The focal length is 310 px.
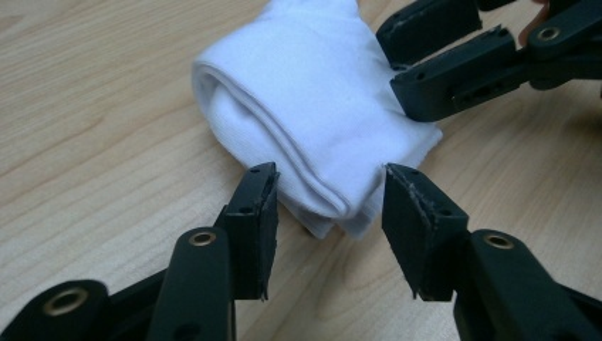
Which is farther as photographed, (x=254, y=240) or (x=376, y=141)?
(x=376, y=141)

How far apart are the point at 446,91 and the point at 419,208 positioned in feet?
0.184

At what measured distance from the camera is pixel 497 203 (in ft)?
0.460

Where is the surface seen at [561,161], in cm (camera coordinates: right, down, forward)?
(13.3, -0.5, 15.6)

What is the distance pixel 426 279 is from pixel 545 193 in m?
0.117

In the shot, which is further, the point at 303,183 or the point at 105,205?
the point at 105,205

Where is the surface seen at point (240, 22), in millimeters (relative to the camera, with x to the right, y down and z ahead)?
(-37, -92, 189)

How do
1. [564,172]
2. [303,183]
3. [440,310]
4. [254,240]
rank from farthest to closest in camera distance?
[564,172] > [440,310] > [303,183] > [254,240]

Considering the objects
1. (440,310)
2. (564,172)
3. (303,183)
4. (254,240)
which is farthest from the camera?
(564,172)

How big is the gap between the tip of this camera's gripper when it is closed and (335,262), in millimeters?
29

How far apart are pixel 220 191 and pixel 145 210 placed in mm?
30

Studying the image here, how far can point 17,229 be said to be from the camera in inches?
4.49

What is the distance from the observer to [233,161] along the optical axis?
138mm

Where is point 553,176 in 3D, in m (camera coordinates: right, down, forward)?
(0.124, 0.003, 0.150)

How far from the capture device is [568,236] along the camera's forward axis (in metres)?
0.134

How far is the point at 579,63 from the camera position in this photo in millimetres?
90

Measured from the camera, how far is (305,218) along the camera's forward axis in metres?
0.116

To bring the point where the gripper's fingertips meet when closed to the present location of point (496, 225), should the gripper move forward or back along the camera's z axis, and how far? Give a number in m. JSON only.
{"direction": "forward", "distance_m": 0.021}

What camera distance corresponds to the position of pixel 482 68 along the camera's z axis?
0.331 ft

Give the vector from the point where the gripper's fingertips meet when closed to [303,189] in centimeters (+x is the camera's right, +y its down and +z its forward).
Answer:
(-0.9, -0.2, -2.1)

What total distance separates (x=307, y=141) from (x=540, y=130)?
149 mm

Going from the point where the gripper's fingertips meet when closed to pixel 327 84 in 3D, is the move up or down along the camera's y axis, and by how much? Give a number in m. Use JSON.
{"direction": "up", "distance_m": 0.036}

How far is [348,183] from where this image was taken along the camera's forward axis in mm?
91

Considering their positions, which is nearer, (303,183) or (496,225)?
(303,183)

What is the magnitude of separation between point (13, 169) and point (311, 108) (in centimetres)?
12.6

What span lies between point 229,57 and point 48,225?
94 millimetres

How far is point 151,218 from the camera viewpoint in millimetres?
121
